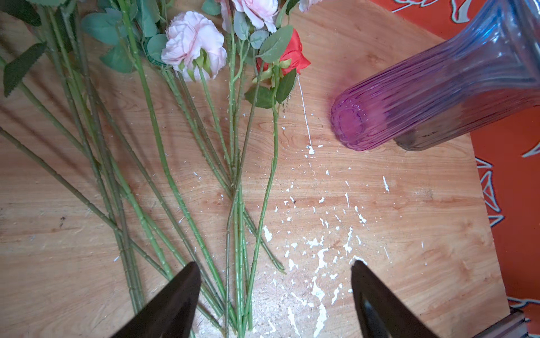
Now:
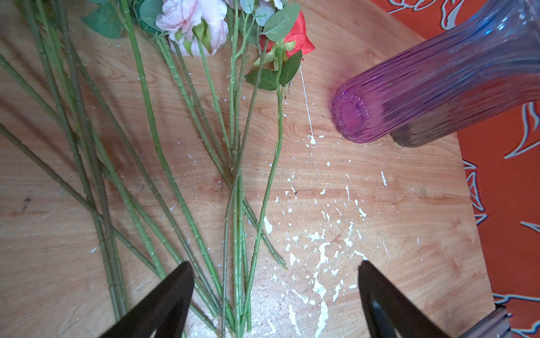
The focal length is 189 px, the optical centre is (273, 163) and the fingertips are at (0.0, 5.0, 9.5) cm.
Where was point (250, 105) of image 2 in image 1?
[248, 123]
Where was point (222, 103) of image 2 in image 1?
[223, 122]
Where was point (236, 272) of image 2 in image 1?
[237, 277]
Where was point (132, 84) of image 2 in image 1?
[143, 112]
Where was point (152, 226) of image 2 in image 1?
[162, 238]
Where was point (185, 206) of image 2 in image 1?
[191, 219]
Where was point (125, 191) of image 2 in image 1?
[139, 208]
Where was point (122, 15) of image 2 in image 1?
[131, 56]
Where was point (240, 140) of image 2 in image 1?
[239, 157]
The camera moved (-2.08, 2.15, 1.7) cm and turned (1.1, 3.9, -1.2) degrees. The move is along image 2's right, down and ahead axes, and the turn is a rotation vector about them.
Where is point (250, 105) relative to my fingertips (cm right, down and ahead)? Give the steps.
Match in image 1: (248, 123)
Lens distortion: small, but non-square pixels can throw off triangulation
Depth ≈ 23.1 cm
Right of the camera ≈ -2.8 cm
Down from the camera ≈ -6.6 cm
Offset = (right, down, depth) − fingertips = (-2.8, -6.6, 23.1) − (0.0, 5.0, 9.5) = (-2.8, -11.6, 13.6) cm
Between the fingers? no
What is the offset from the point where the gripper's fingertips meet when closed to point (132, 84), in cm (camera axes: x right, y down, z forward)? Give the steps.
Match in image 1: (143, 112)
Lens distortion: small
Corrected for the turn = (143, 112) rotated by (-1.1, -3.9, 1.2) degrees = (125, 110)
Parallax in y = 110 − 84 = 26 px
Pixels from centre = 110 − 163 = -53 px
Depth = (focal length × move down − pixels from centre × move ahead) / parallax = (189 × 2.15 − (-53) × 1.7) / 26 = (406.35 − (-90.1)) / 26 = 496.45 / 26 = 19.1 cm
Right of the camera ≈ -14.3 cm
Down from the camera ≈ -7.5 cm
Offset = (right, down, depth) − fingertips = (-14.3, -7.5, 19.1) − (0.0, 5.0, 9.5) = (-14.3, -12.5, 9.6) cm
Between the fingers? no
